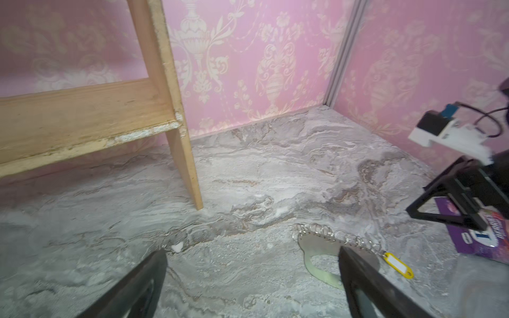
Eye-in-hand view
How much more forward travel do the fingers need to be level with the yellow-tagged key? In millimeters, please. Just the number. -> 151
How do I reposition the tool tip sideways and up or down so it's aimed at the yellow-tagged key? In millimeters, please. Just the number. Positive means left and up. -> (-276, -235)
